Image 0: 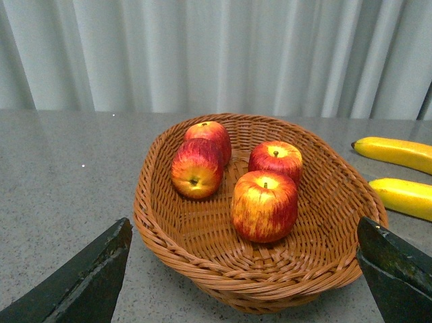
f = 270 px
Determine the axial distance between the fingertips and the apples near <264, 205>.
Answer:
That'd be 11.5 centimetres.
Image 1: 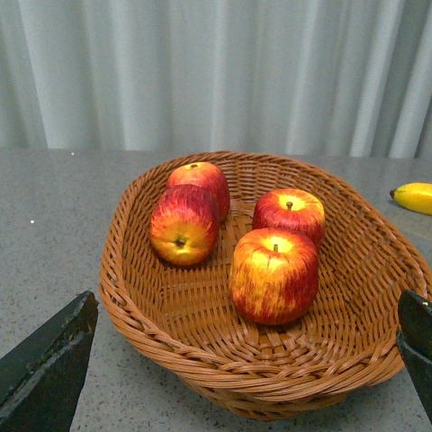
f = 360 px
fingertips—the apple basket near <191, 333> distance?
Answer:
Approximately 17.7 centimetres.
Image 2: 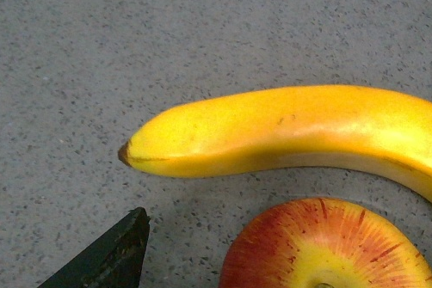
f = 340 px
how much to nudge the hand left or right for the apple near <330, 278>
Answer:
Should be 1.2 centimetres to the right.
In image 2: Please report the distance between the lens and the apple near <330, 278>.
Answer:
Maybe 9.6 centimetres.
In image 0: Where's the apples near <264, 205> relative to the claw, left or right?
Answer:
I'm going with right.
